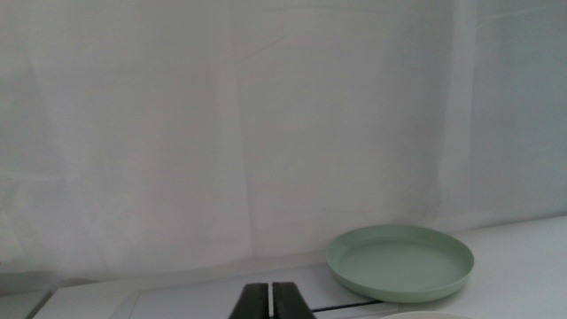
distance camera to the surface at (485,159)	585 millimeters
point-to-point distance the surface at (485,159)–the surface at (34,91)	610 millimeters
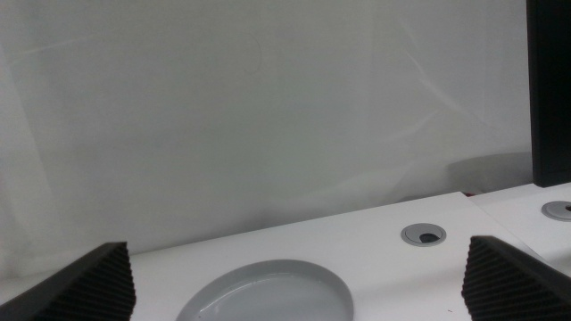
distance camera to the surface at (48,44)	516 millimeters
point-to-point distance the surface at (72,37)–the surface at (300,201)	391 millimeters
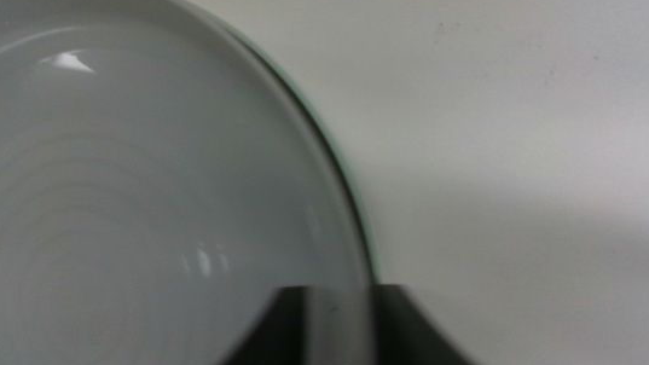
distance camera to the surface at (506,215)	146 millimeters
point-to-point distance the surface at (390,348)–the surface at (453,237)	50 millimeters
